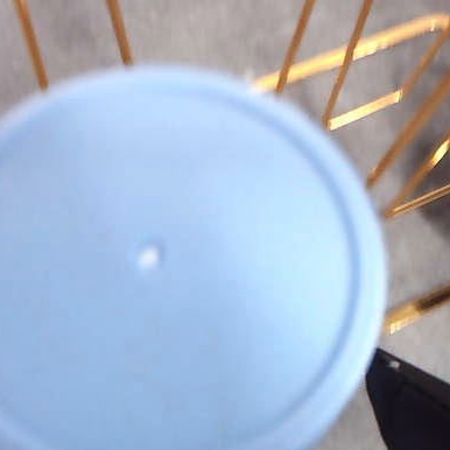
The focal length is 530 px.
Question: What left-right shift would put the TCP in line with the pale blue cup at pixel column 150, row 275?
Answer: 0.005 meters left.

Question: distance from camera to the pale blue cup at pixel column 150, row 275?
A) 0.110 meters
B) 0.068 meters
Answer: B

